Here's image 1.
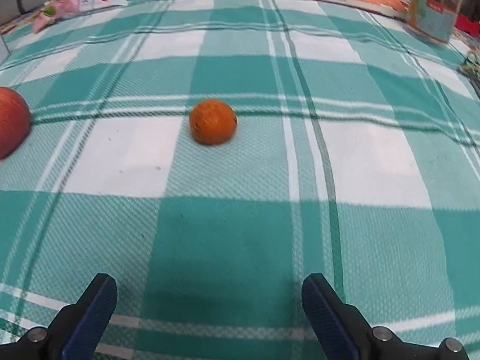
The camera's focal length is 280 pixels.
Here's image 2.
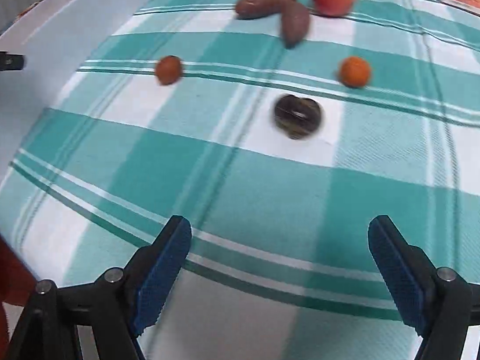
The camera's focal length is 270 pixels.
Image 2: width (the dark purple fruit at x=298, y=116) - 4 cm
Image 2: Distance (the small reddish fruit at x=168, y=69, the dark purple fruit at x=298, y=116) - 15 cm
